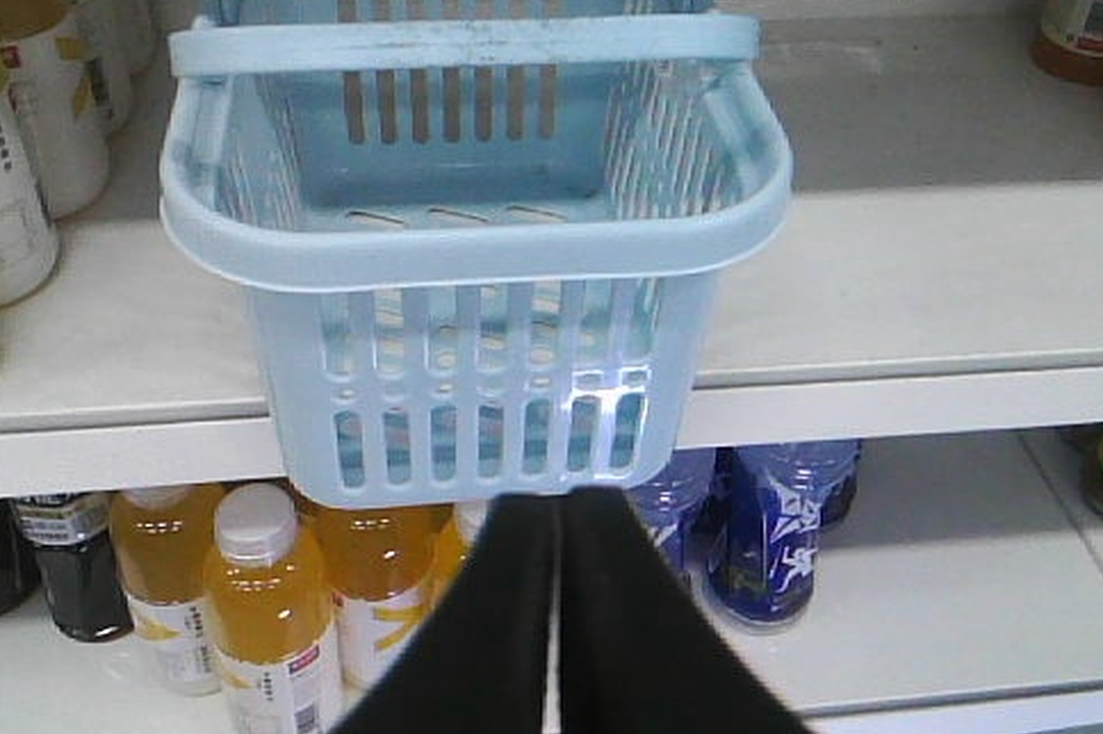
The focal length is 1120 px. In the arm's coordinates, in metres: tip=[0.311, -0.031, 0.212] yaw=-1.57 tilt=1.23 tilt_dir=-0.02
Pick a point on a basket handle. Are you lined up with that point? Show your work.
Basket handle: pixel (208, 49)
Going straight down, the gripper lands: below the image
Error right in the image: about -0.088 m
Error up in the image: about 0.201 m
Image right, in the arm's axes = (cos(yaw), sin(yaw)) = (cos(-1.57), sin(-1.57)) = (0.001, -1.000)
Image up, in the arm's axes = (-sin(yaw), cos(yaw)) = (1.000, 0.001)
Move = error right * image right + error up * image up = -0.088 * (0.001, -1.000) + 0.201 * (1.000, 0.001) = (0.201, 0.088) m
Target = tip + move = (0.311, -0.031) + (0.201, 0.088) = (0.512, 0.057) m
Length of the move = sqrt(0.201^2 + 0.088^2) = 0.219 m
Lined up (within 0.02 m)? 0.219 >= 0.02, so no
